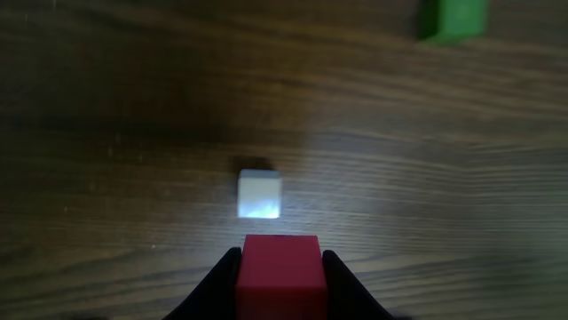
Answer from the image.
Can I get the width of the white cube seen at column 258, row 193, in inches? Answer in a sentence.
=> From the image, the width of the white cube seen at column 258, row 193 is estimated at 1.1 inches.
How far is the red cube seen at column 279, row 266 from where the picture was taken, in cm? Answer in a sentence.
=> Measured from the camera, the red cube seen at column 279, row 266 is 8.4 centimetres away.
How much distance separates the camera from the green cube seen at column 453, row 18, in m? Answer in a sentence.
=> The distance between the lens and the green cube seen at column 453, row 18 is 0.175 metres.
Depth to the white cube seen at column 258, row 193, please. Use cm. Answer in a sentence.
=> The estimated depth of the white cube seen at column 258, row 193 from the camera is 18.8 centimetres.
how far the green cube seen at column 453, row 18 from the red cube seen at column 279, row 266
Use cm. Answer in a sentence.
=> The 3D distance between the green cube seen at column 453, row 18 and the red cube seen at column 279, row 266 comes to 18.4 centimetres.
